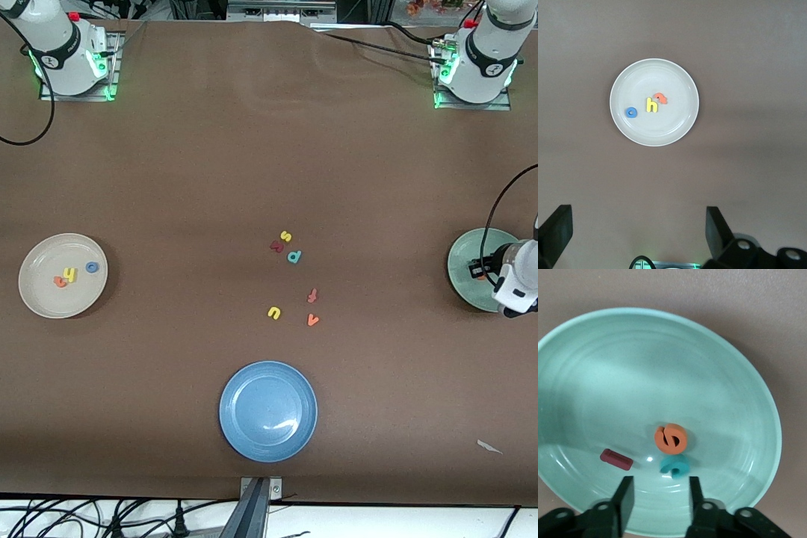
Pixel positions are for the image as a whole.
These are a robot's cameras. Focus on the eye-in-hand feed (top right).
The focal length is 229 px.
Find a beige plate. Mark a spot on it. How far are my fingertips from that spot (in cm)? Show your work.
Where the fingertips would meet: at (641, 211), depth ≈ 16.4 cm
Beige plate: at (663, 130), depth ≈ 54.6 cm
Forward = object depth − fingertip depth = 54.6 − 16.4 = 38.2 cm
Right of the fingertips ≈ 2.9 cm
Down from the fingertips ≈ -5.4 cm
Total distance = √(forward² + right² + down²) = √(38.2² + 2.9² + (-5.4)²) = 38.7 cm
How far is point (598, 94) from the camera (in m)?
0.531
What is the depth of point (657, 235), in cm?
64.6
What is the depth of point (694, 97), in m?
0.509
